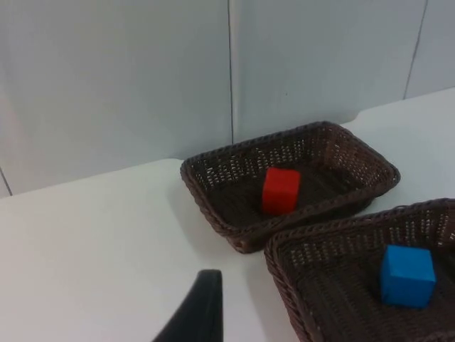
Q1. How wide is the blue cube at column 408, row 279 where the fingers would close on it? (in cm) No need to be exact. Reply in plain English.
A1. It measures about 6cm.

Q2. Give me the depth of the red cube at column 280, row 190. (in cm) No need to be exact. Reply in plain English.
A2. I'd estimate 61cm.

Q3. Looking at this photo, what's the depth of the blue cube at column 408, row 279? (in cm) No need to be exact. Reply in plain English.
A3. Looks like 49cm.

